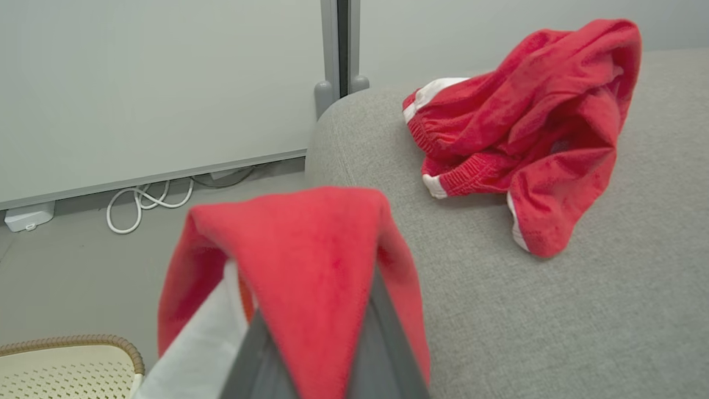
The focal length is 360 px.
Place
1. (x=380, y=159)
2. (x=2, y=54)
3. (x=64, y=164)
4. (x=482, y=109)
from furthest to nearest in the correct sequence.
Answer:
(x=64, y=164), (x=2, y=54), (x=380, y=159), (x=482, y=109)

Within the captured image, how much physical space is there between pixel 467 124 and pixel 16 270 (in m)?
0.89

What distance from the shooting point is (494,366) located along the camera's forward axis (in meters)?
0.20

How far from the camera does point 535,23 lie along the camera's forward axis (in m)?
0.77

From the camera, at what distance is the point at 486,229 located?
266 millimetres

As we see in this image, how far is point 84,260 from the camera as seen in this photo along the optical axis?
690 mm

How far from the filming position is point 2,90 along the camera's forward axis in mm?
573

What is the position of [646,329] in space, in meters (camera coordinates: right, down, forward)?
(0.164, 0.073, 0.207)

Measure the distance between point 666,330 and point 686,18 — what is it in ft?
3.43

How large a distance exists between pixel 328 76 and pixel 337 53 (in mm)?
49

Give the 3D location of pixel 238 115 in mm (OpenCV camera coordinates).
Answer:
(-246, -176, 734)

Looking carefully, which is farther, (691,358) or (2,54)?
(2,54)

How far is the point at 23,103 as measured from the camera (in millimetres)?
596

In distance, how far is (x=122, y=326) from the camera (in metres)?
0.59

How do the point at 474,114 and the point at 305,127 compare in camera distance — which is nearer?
the point at 474,114

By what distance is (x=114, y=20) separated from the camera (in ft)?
1.84

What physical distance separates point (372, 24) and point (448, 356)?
644 mm

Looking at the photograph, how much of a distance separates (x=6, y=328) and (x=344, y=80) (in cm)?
79.0

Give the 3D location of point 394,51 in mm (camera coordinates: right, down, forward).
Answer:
(81, -306, 737)

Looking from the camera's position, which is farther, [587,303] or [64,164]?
[64,164]

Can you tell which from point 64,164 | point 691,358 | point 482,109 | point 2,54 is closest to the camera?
point 691,358

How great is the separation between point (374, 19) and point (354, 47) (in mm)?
63

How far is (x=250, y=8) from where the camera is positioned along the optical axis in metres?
0.61
